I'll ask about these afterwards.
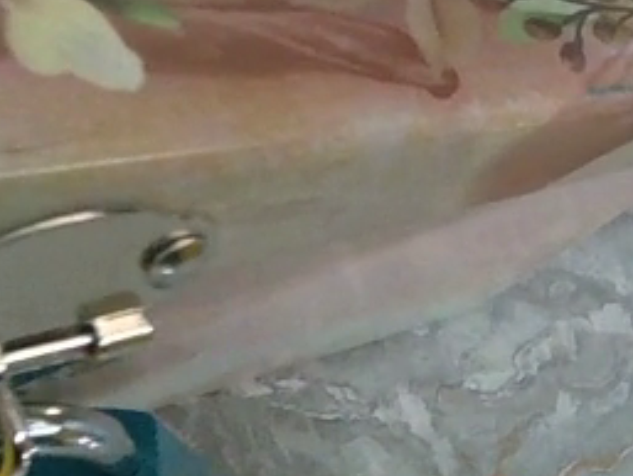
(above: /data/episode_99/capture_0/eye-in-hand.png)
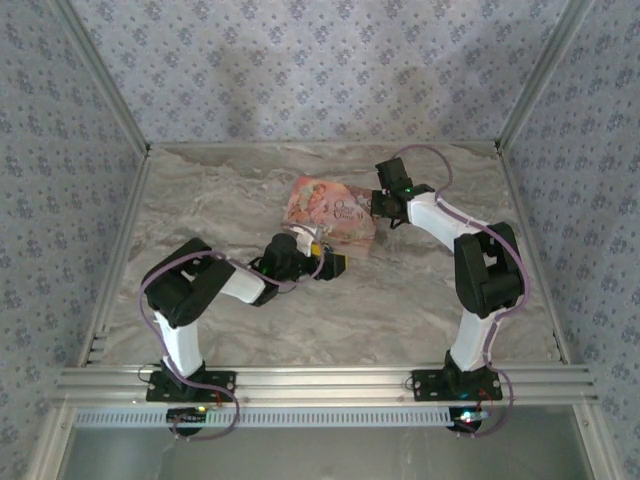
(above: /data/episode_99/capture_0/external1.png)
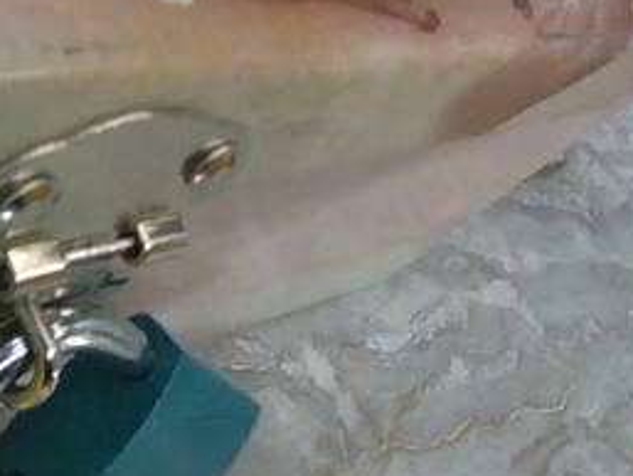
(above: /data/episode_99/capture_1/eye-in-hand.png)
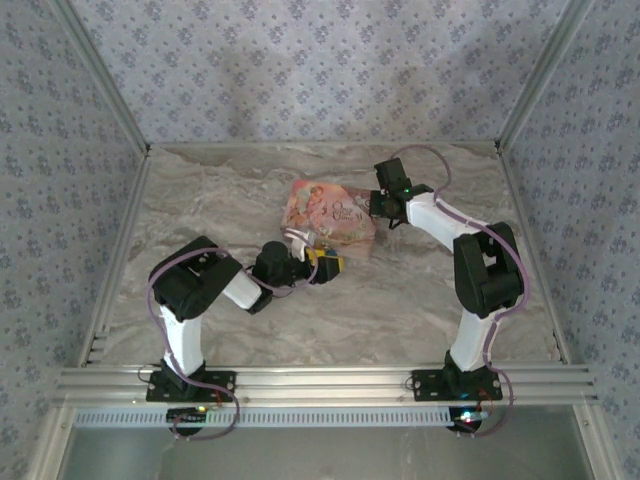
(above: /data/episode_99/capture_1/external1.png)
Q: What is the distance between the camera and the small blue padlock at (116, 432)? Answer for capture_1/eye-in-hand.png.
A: 92 mm
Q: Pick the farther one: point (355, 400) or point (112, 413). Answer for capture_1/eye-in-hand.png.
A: point (355, 400)
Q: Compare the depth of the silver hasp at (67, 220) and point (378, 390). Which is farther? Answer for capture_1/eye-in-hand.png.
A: point (378, 390)
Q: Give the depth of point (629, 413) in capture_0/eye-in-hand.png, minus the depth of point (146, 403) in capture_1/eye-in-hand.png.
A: 104 mm
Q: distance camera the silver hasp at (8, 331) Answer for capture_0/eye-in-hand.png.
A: 73 mm
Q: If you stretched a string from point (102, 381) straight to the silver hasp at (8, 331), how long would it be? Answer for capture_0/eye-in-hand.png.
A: 34 mm
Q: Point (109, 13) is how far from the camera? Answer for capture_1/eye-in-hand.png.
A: 62 mm
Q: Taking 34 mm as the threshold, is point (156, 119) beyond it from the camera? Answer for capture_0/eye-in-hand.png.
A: yes
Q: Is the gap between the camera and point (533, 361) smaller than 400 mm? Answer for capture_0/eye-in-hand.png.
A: yes
